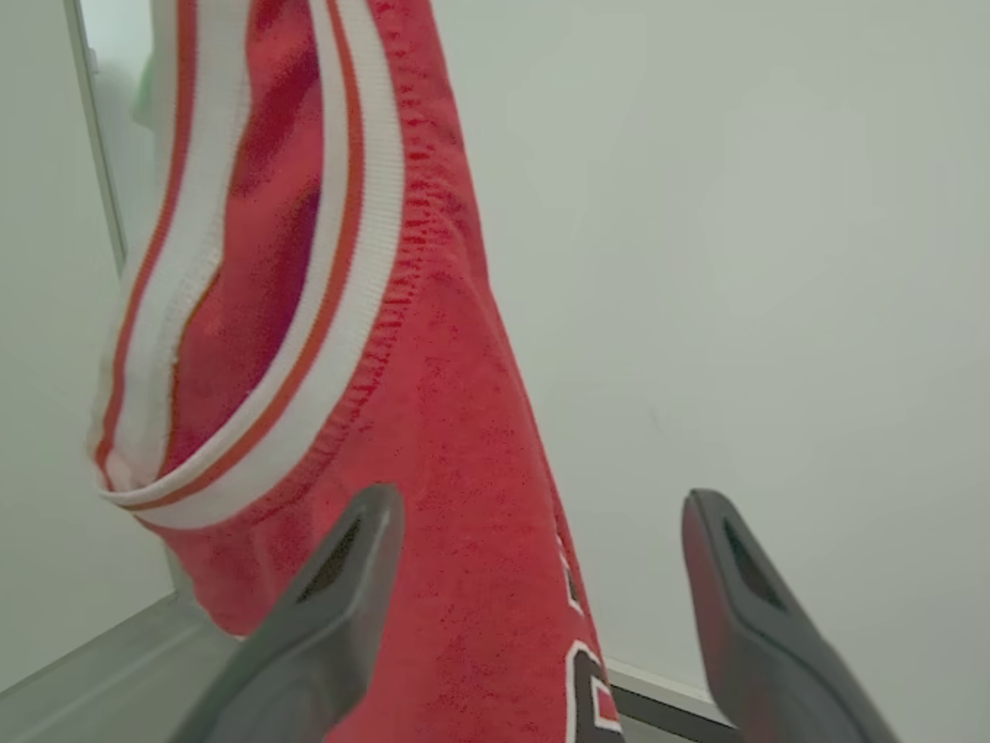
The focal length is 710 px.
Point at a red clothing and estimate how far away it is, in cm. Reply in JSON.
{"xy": [310, 367], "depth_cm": 14.0}
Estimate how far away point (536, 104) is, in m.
0.632
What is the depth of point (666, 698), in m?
0.783
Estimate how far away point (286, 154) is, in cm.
13.8
